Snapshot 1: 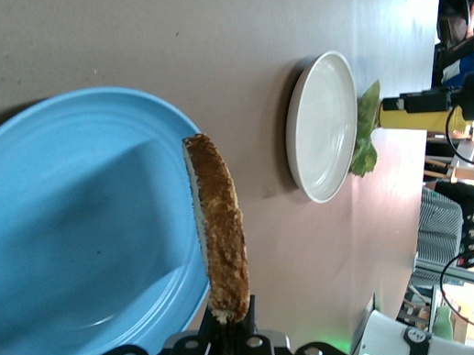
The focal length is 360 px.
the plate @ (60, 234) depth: 21.3cm
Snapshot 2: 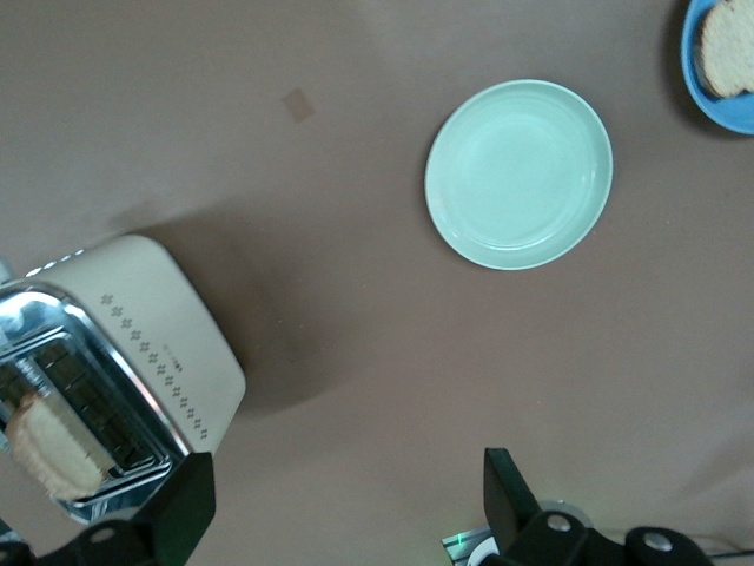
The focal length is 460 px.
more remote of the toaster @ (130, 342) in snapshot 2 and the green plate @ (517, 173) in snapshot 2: the green plate
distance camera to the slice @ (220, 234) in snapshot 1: 13.2cm
